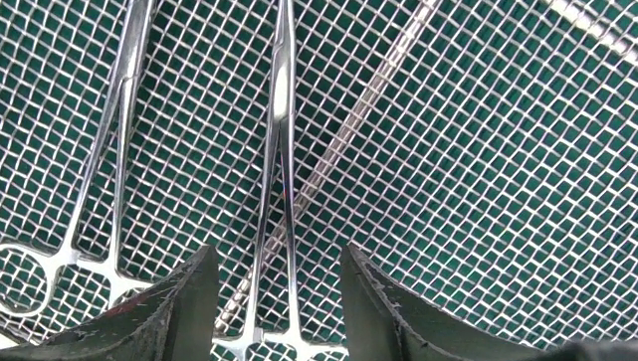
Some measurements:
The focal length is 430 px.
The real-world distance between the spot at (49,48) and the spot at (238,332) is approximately 4.9 inches.
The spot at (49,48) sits 5.5 inches from the camera.
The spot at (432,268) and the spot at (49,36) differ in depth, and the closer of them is the spot at (49,36).
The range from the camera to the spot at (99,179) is 5.9 inches.
